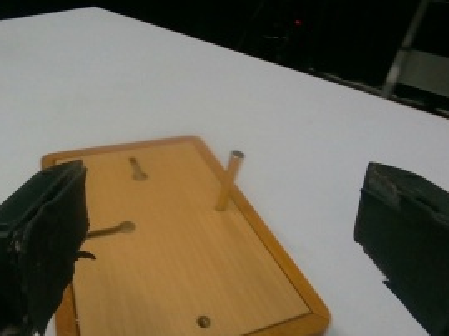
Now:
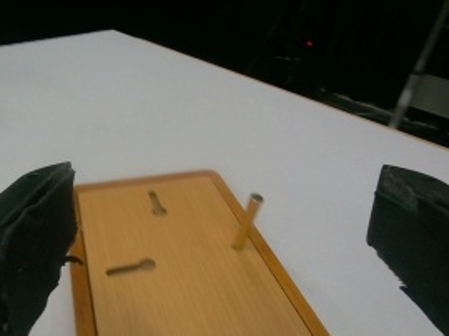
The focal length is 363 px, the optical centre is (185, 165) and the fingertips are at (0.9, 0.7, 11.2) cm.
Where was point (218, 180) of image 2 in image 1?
[201, 145]
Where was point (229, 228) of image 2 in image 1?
[211, 191]
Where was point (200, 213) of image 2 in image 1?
[182, 177]
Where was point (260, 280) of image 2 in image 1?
[242, 238]
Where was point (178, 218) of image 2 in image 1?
[159, 182]
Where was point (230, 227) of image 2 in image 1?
[212, 189]
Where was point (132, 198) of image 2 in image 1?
[111, 164]
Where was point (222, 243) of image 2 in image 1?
[204, 205]
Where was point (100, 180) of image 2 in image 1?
[80, 147]
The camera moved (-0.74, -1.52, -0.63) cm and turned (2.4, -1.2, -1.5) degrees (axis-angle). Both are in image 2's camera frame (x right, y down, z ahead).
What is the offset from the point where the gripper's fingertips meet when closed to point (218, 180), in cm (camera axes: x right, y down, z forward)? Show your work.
Match in image 1: (201, 145)
Lens distortion: small
With the camera's turn undone = (201, 145) rotated by (-2.4, 1.2, 1.5) degrees = (209, 161)
Disparity in y = 161 - 180 = -19 px
Pixels from centre = 161 - 165 = -4 px
Depth = (focal length * move down - pixels from centre * move ahead) / disparity = (363 * (-1.52) - (-4) * (-0.63)) / (-19) = (-551.76 - 2.52) / (-19) = -554.28 / (-19) = 29.2 cm
Right of the camera = (x - centre x) * depth / focal length = (218 - 185) * 29.2 / 363 = 2.7 cm
Down from the camera = (y - centre y) * depth / focal length = (180 - 165) * 29.2 / 363 = 1.2 cm
From the fingertips = (right, down, depth) - fingertips = (2.7, 1.2, 29.2) - (0.9, 0.7, 11.2) = (1.8, 0.5, 18.0) cm
If I closed now, would that point be between the fingertips? no
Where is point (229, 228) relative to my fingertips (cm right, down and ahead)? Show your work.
Match in image 1: (211, 191)
Lens distortion: small
With the camera's turn undone = (211, 191) rotated by (-2.4, 1.2, 1.5) degrees = (218, 207)
Disparity in y = 207 - 228 = -21 px
Pixels from centre = 207 - 165 = 42 px
Depth = (focal length * move down - pixels from centre * move ahead) / disparity = (363 * (-1.52) - 42 * (-0.63)) / (-21) = (-551.76 - (-26.46)) / (-21) = -525.3 / (-21) = 25.0 cm
Right of the camera = (x - centre x) * depth / focal length = (229 - 185) * 25.0 / 363 = 3.0 cm
Down from the camera = (y - centre y) * depth / focal length = (228 - 165) * 25.0 / 363 = 4.3 cm
From the fingertips = (right, down, depth) - fingertips = (3.0, 4.3, 25.0) - (0.9, 0.7, 11.2) = (2.1, 3.6, 13.8) cm
If I closed now, would that point be between the fingertips? no
